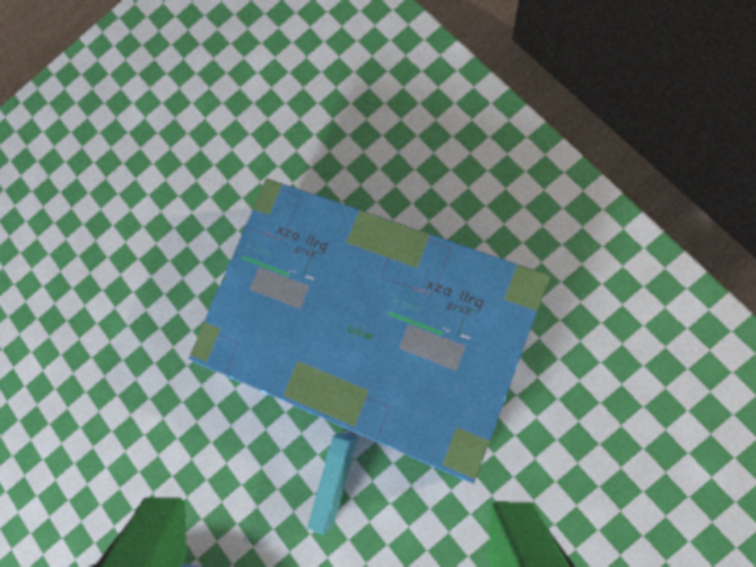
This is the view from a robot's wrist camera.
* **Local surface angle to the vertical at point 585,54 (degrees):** 0
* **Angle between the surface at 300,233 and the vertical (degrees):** 90
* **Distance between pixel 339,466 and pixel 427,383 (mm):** 72
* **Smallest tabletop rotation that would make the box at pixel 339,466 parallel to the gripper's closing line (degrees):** 75
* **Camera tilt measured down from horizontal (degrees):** 77
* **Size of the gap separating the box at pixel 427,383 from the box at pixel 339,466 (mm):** 8
